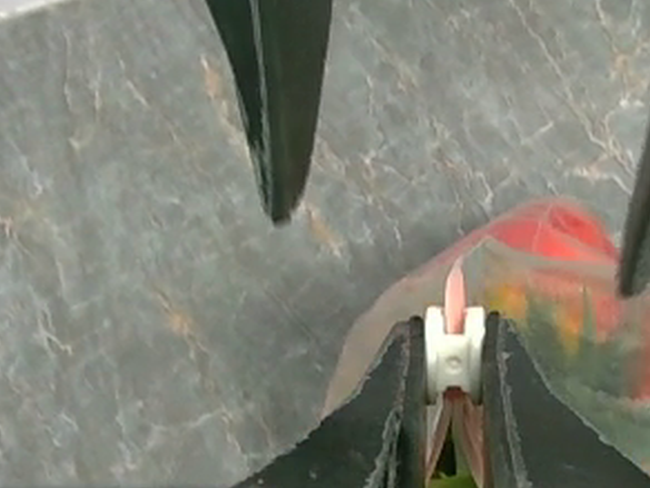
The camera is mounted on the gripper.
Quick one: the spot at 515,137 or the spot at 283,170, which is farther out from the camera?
The spot at 515,137.

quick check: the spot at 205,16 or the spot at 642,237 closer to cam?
The spot at 642,237.

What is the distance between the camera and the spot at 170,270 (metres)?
0.559 meters.

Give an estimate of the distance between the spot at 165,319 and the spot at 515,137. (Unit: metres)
0.237 meters.

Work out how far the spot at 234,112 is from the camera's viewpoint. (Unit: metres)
0.586 meters.

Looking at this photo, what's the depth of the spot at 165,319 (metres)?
0.548 meters.

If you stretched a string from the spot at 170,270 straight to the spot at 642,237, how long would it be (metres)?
0.428 meters.

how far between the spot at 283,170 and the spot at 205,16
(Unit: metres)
0.471 meters.

